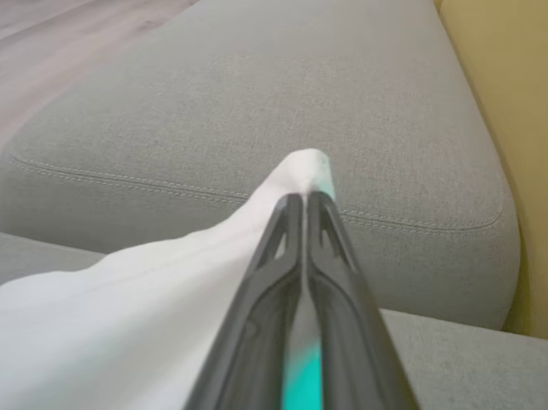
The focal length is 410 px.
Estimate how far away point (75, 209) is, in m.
0.398
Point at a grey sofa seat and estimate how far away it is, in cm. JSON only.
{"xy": [305, 62], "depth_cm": 55.7}
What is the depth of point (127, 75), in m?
0.512
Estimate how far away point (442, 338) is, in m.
0.242
